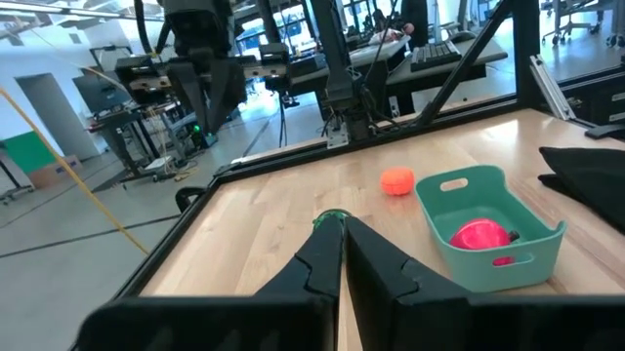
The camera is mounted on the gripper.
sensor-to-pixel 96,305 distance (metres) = 1.84
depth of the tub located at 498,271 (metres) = 0.27
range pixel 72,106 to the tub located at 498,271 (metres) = 6.03
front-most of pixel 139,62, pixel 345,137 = pixel 139,62
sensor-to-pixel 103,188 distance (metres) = 4.12
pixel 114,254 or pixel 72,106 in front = pixel 114,254
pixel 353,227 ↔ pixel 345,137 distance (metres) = 0.68
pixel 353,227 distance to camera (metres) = 0.10
